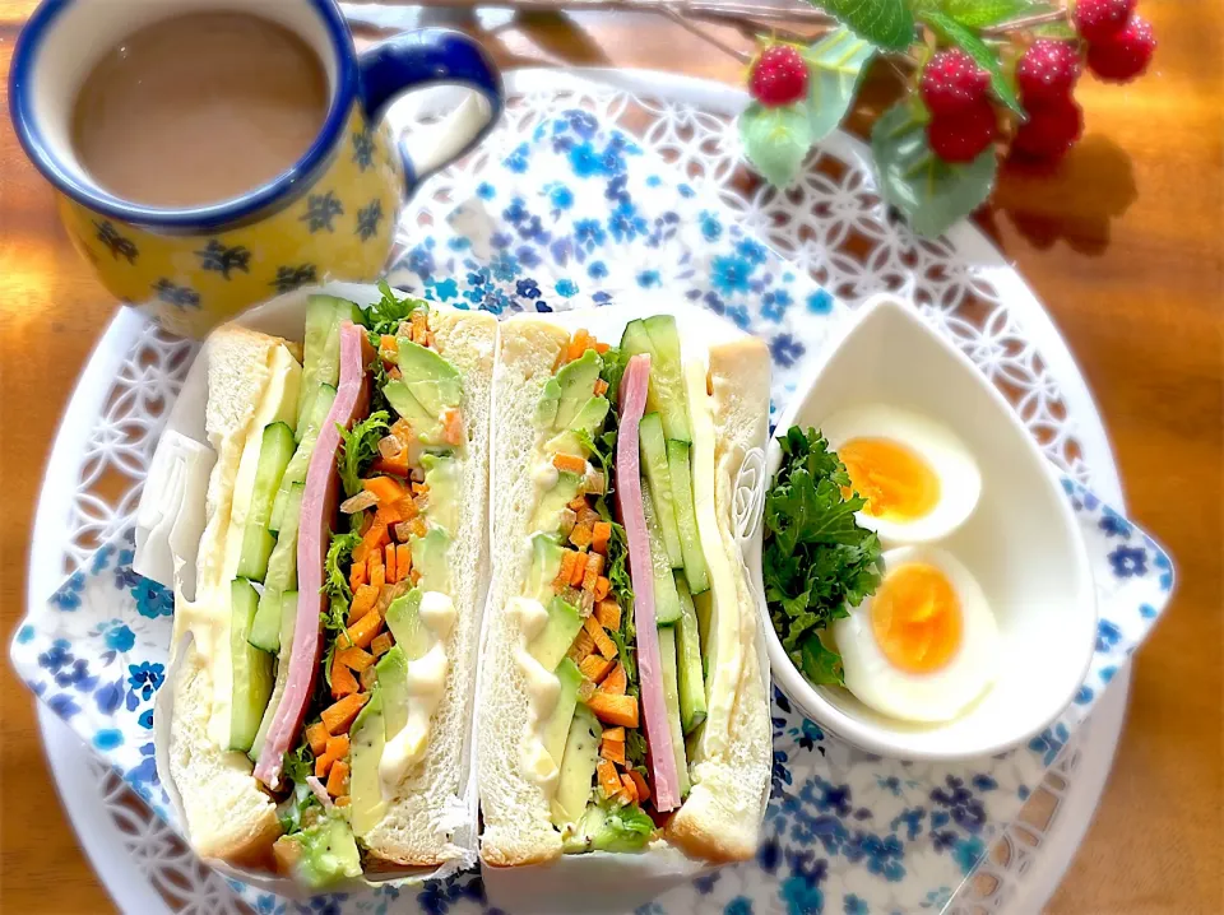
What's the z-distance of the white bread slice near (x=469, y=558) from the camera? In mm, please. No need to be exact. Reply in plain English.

The camera sees the white bread slice near (x=469, y=558) at a depth of 287 mm.

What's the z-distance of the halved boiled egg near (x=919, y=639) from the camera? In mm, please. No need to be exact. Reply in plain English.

The camera sees the halved boiled egg near (x=919, y=639) at a depth of 308 mm.

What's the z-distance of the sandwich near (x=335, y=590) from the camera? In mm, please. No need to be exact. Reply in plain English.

The camera sees the sandwich near (x=335, y=590) at a depth of 276 mm.

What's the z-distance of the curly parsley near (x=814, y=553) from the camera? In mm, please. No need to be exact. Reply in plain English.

The camera sees the curly parsley near (x=814, y=553) at a depth of 303 mm.

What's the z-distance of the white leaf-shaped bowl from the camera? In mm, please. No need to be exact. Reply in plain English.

The camera sees the white leaf-shaped bowl at a depth of 322 mm.

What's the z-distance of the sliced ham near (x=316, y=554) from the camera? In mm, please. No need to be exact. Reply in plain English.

The camera sees the sliced ham near (x=316, y=554) at a depth of 274 mm.

